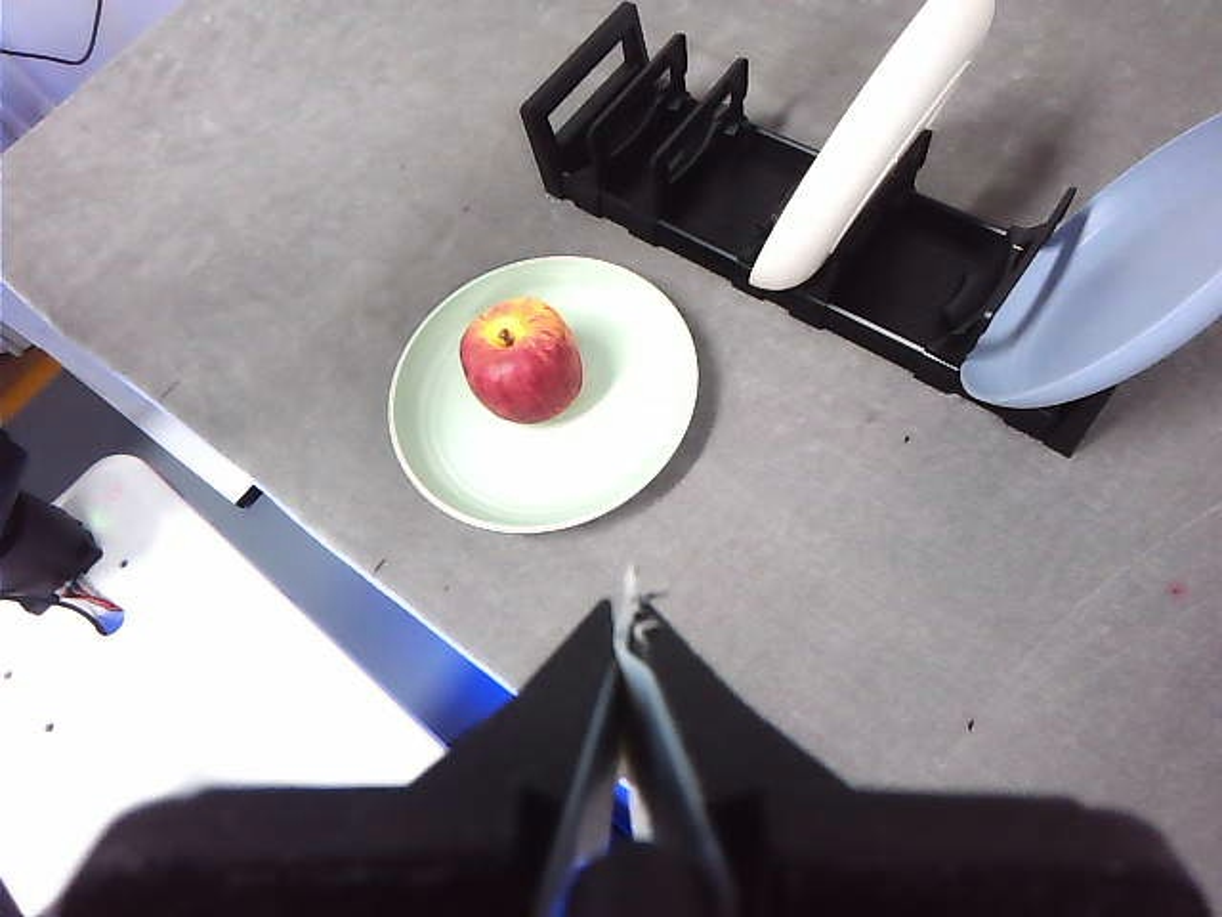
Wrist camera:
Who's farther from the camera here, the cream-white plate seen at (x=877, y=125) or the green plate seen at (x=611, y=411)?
the green plate
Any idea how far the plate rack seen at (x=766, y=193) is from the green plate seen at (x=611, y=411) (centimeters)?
19.7 centimeters
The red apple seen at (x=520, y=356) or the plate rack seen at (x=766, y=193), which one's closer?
the red apple
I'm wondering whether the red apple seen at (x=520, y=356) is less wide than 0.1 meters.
yes
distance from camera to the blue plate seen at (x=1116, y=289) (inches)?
18.6 inches
